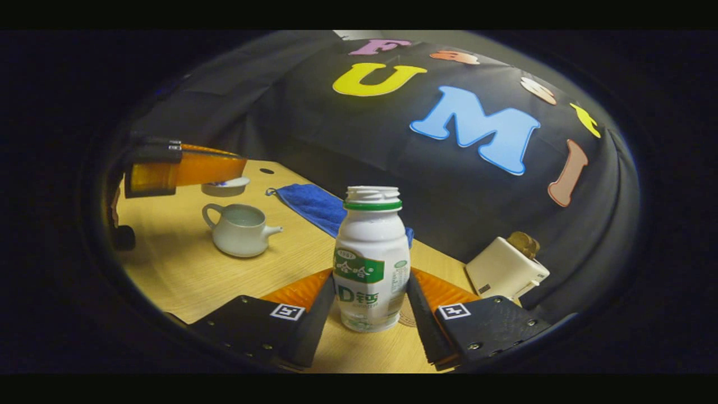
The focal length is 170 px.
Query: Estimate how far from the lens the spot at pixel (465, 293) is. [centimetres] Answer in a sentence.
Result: The distance from the camera to the spot at pixel (465, 293) is 8.4 centimetres.
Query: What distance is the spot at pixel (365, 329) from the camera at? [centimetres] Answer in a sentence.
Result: From the lens, the spot at pixel (365, 329) is about 11.9 centimetres away.
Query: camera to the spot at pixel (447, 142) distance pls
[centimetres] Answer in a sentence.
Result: Relative to the camera, the spot at pixel (447, 142) sits at a depth of 37.6 centimetres.
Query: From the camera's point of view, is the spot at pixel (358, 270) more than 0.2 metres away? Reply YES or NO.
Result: NO
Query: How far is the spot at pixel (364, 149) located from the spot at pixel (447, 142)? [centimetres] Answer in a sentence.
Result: Measured in 3D, the distance from the spot at pixel (364, 149) to the spot at pixel (447, 142) is 25.2 centimetres.
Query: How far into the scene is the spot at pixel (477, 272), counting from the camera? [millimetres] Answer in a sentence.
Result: Seen from the camera, the spot at pixel (477, 272) lies at a depth of 336 millimetres.
